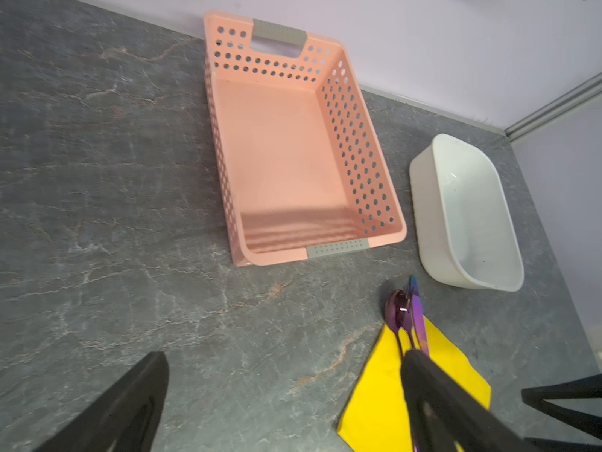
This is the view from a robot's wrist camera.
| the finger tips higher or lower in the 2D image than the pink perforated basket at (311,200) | lower |
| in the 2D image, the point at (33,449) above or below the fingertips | below |
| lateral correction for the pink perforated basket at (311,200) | right |
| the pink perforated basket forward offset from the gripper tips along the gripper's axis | 11.1 inches |
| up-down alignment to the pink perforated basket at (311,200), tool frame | down: 2.0 inches |
